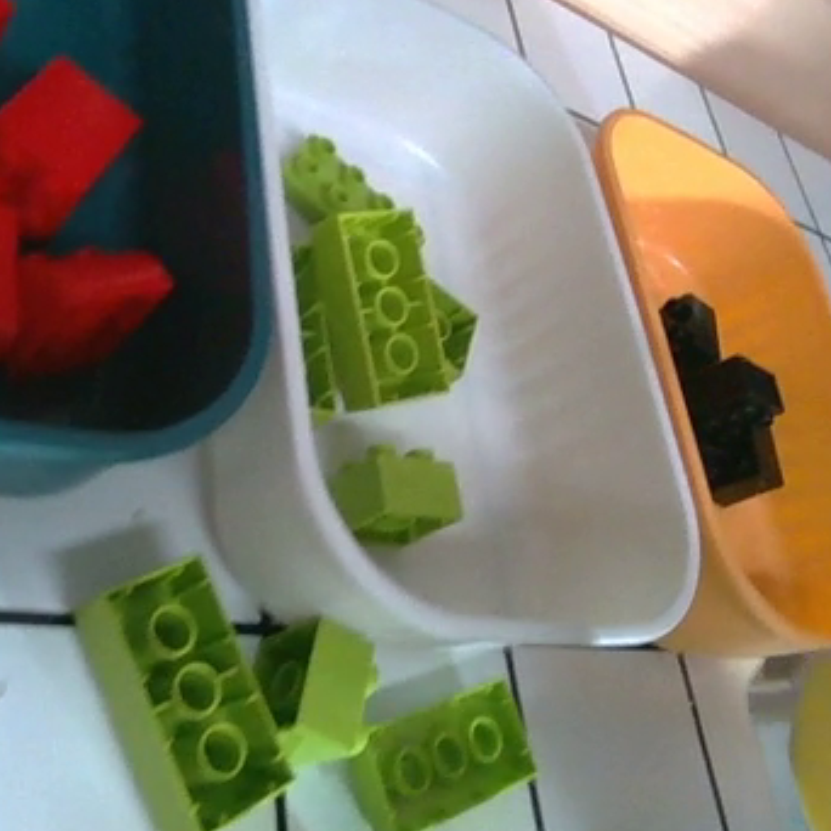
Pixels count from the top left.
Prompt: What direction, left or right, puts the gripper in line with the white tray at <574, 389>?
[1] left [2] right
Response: 2

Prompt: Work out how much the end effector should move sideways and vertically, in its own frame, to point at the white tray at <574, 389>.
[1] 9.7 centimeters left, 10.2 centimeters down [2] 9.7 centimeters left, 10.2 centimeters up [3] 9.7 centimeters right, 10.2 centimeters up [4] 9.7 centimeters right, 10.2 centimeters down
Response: 4

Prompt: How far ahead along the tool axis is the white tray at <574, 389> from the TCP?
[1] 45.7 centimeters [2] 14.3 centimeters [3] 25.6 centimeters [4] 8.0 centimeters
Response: 3

